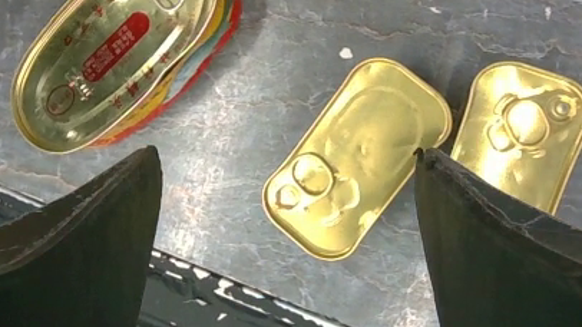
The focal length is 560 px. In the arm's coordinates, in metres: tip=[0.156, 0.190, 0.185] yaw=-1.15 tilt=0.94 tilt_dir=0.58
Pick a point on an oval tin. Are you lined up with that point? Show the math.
Oval tin: pixel (351, 161)
Where the gripper would land if lowered vertically: (345, 147)
Error right in the picture ~ 0.003 m
Error up in the picture ~ -0.007 m
Picture right, in the arm's axes = (cos(yaw), sin(yaw)) = (cos(-1.15), sin(-1.15)) = (0.408, -0.913)
Picture up, in the arm's axes = (-sin(yaw), cos(yaw)) = (0.913, 0.408)
Move = error right * picture right + error up * picture up = 0.003 * (0.408, -0.913) + (-0.007) * (0.913, 0.408) = (-0.005, -0.006) m
Goal = tip + move = (0.156, 0.190) + (-0.005, -0.006) = (0.151, 0.184) m
Length of the move = sqrt((-0.005)**2 + (-0.006)**2) = 0.008 m
Lined up (within 0.02 m)? 0.008 < 0.02, so yes
